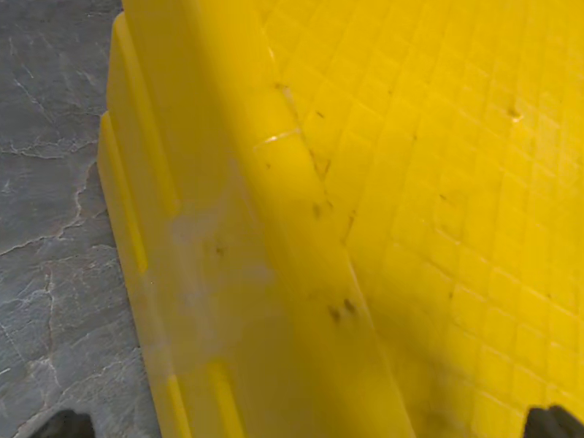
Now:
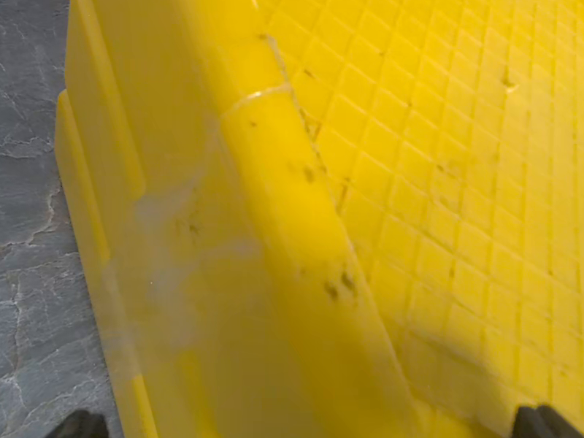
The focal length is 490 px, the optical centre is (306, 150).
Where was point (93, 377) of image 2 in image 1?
[120, 359]
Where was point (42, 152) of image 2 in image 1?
[69, 153]
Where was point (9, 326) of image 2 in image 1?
[44, 313]
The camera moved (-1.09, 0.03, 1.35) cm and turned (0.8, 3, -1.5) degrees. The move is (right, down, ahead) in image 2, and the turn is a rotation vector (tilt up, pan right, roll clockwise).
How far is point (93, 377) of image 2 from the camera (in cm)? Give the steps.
Same point in image 1: (120, 359)
Lens distortion: small, but non-square pixels can throw off triangulation
Estimated depth ≈ 25.8 cm
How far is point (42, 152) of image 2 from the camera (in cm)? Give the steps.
Same point in image 1: (69, 153)
Lens distortion: small
Corrected for the turn = (69, 153) rotated by (-0.8, -3, 1.5) degrees = (36, 153)
Shift in x = 36 − 42 = -6 px, too small to triangulate
Estimated depth ≈ 29.2 cm
